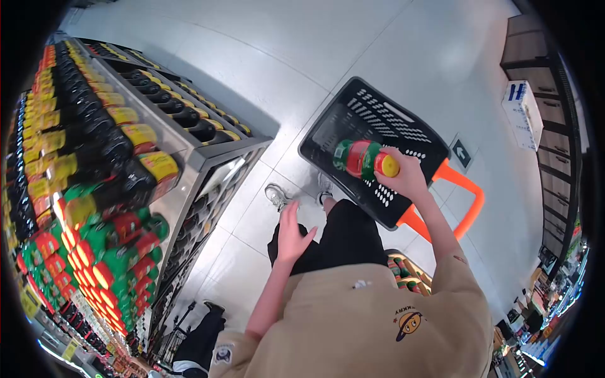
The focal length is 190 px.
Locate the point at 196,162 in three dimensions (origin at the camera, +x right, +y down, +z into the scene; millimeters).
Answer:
(-212, -70, 354)

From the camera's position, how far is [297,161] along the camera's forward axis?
4.090 ft

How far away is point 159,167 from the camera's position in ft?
0.927

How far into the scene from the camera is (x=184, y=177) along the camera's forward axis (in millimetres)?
363

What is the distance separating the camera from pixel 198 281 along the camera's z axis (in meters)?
1.713

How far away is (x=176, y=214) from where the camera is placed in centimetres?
39.8

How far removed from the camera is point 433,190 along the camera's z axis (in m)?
1.265

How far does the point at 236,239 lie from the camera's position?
1.463 meters

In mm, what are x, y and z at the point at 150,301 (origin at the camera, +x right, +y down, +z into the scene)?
(-601, 421, 516)

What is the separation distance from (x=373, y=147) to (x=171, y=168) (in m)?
0.424

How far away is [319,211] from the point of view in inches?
48.99

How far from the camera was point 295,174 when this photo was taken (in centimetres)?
126.8

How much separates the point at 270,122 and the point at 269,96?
17.3cm

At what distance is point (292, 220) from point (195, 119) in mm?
468

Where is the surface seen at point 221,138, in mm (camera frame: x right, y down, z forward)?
(-255, -191, 576)
